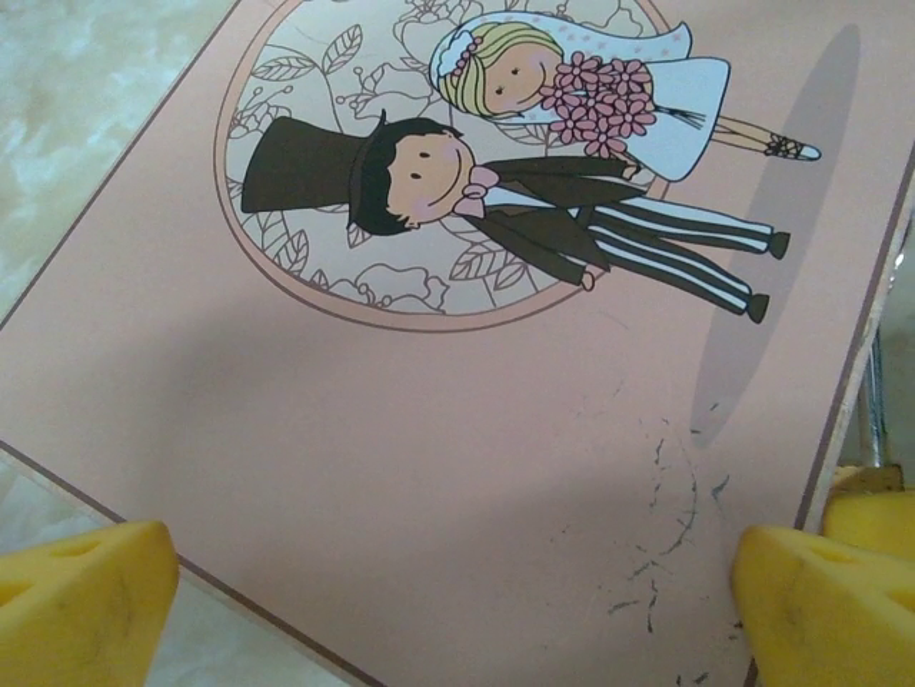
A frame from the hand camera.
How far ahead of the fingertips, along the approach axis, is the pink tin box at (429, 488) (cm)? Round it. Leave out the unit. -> 2
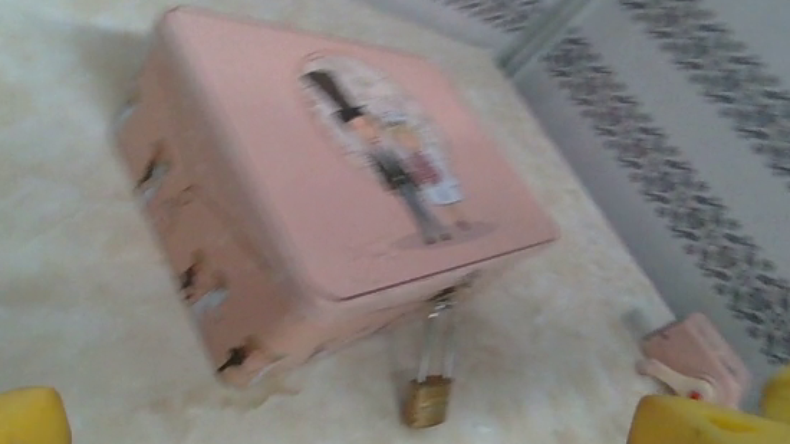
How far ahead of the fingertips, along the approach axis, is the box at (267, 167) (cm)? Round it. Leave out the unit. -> 17
